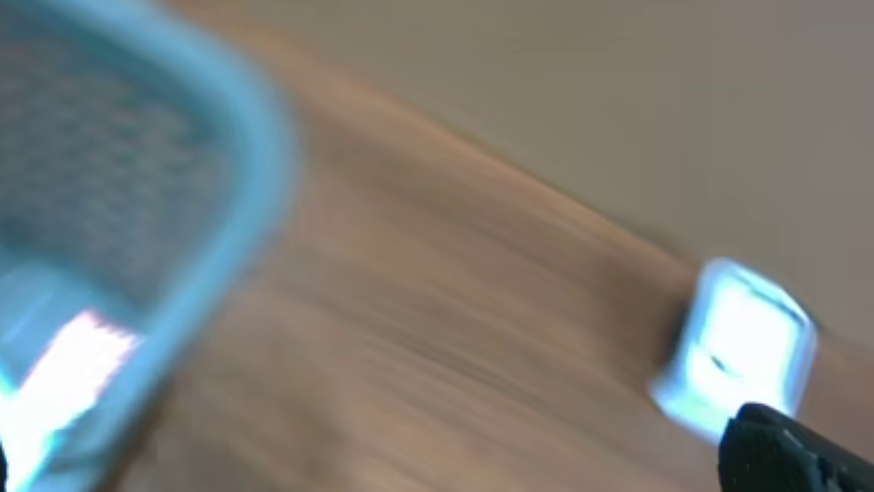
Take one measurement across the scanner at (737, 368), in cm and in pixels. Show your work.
Physical size: about 14.9 cm
Edge pixels: (708, 440), (773, 283)
Size in pixels = sqrt((773 - 708)^2 + (440 - 283)^2) = 170 px
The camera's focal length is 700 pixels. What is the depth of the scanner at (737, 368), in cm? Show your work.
Depth = focal length * physical size / size in pixels = 700 * 14.9 / 170 = 61.4 cm
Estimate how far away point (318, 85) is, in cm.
71.7
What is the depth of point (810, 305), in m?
0.71
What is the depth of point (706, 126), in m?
0.60
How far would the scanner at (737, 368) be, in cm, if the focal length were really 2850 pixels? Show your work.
Depth = focal length * physical size / size in pixels = 2850 * 14.9 / 170 = 249.8 cm
